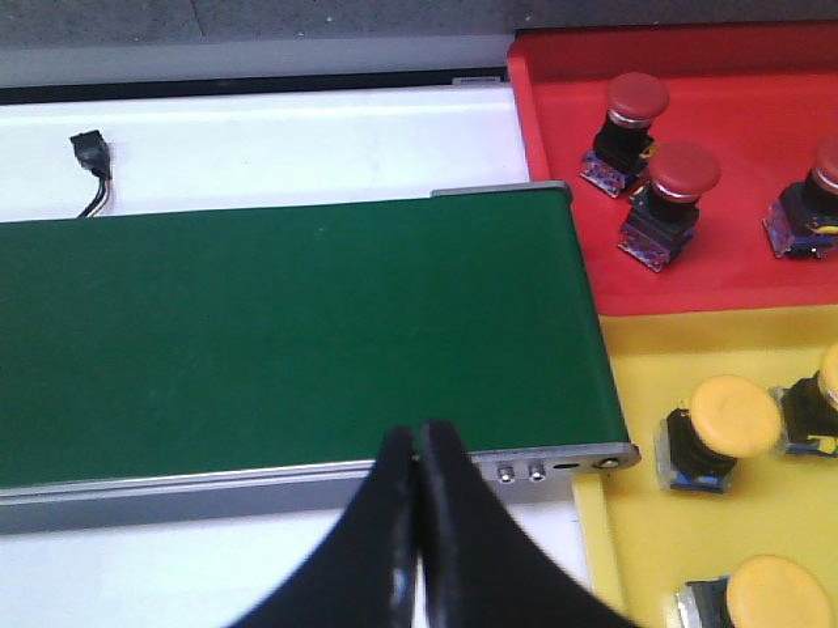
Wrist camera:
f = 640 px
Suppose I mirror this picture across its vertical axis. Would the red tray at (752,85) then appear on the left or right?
Left.

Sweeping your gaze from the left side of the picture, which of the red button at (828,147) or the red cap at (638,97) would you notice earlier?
The red cap.

